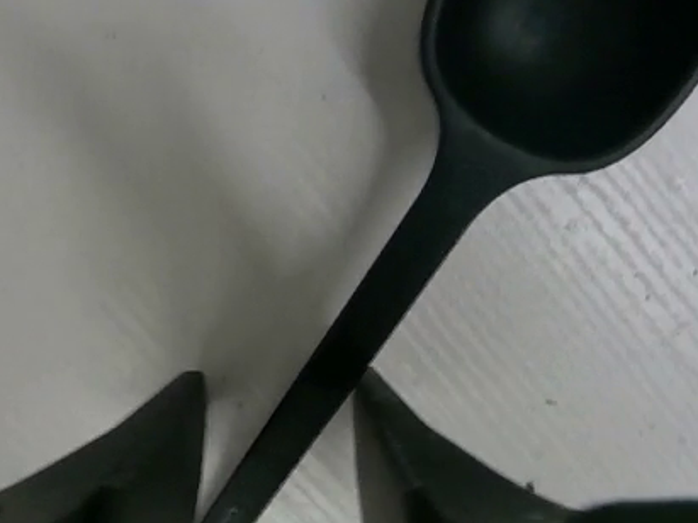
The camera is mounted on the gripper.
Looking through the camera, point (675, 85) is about 12.0 cm away.
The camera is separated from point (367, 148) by 13.7 cm.
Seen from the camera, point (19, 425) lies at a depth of 14.8 cm.
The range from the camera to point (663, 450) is 15.5 cm.
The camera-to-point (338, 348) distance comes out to 14.1 cm.
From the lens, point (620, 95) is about 12.4 cm away.
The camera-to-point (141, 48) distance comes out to 13.1 cm.
